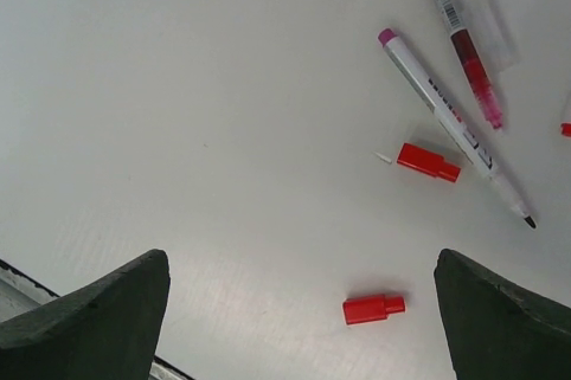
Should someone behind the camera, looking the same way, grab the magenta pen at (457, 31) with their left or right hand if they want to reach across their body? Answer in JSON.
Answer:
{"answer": "left"}
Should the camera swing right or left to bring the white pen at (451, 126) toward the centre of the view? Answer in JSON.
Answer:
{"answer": "right"}
